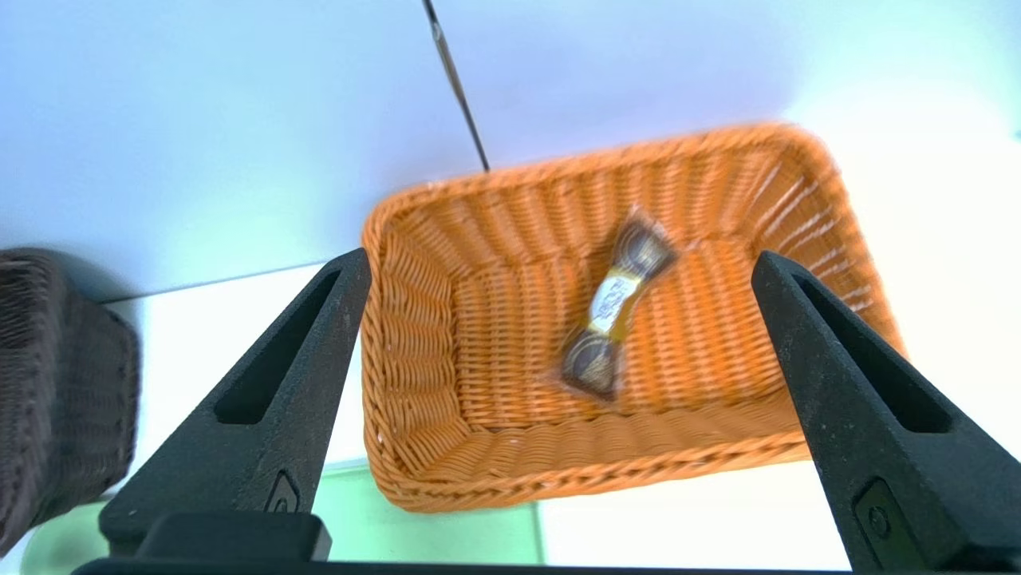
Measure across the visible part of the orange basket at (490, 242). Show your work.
Physical span ≈ 29.3 cm
Edge pixels: (363, 359), (877, 275)
Span in the image = √((877 − 363)² + (359 − 275)²) = 521 px
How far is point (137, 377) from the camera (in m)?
0.42
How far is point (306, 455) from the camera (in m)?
0.08
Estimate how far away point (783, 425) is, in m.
0.28
